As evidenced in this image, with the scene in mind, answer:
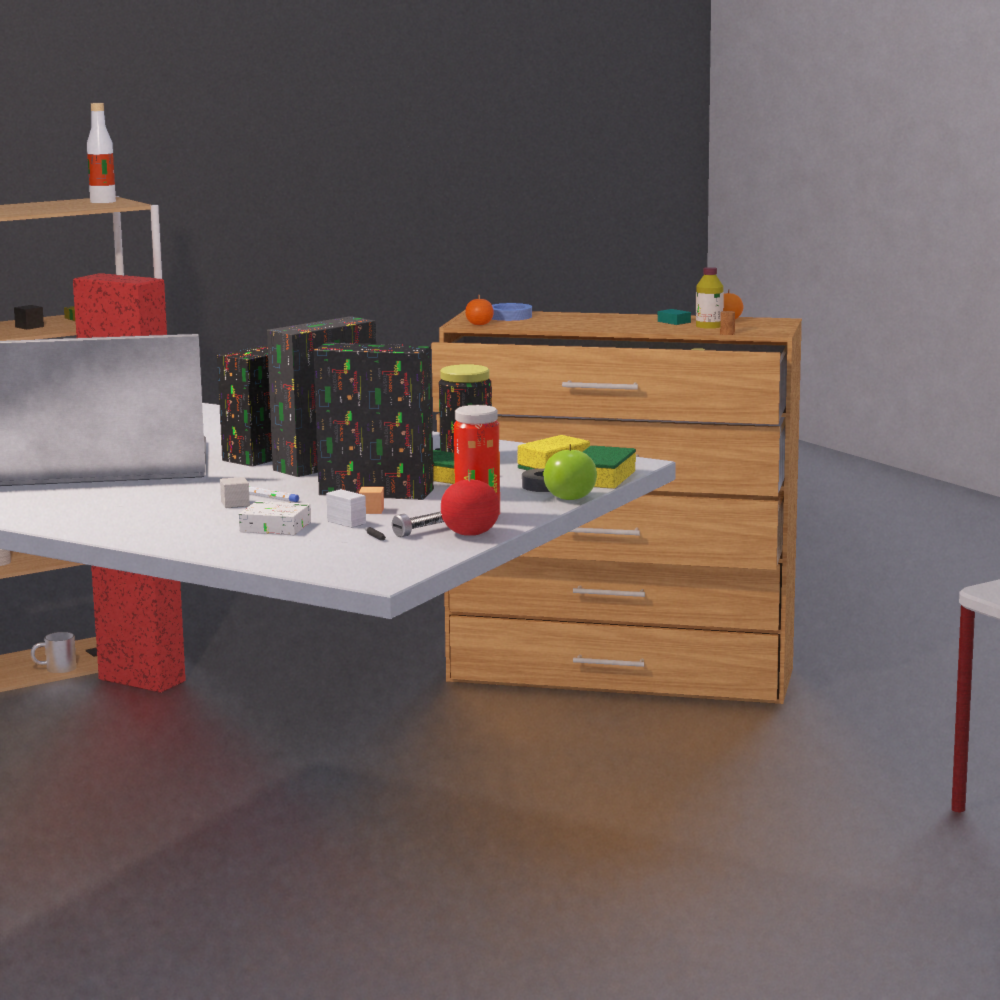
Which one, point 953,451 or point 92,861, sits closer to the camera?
point 92,861

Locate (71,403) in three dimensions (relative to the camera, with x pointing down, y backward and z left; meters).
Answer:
(-0.141, -3.044, 0.628)

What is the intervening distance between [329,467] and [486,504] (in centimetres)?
33.2

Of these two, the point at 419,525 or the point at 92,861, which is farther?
the point at 92,861

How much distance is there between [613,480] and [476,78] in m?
4.19

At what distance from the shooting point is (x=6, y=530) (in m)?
2.85

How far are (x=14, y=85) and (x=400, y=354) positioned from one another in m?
3.61

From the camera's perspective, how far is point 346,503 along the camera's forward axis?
282.9cm

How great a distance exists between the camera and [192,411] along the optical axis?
10.083 ft

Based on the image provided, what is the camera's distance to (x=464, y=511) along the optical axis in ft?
9.02

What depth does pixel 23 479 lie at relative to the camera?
3079 mm

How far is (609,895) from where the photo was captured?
12.546 feet

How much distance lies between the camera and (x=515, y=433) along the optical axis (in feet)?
15.30

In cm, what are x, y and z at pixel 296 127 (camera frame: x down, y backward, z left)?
(-119.3, -665.1, 65.2)

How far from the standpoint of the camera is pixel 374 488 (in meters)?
2.92

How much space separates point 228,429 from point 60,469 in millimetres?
267

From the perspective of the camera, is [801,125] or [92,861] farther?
[801,125]
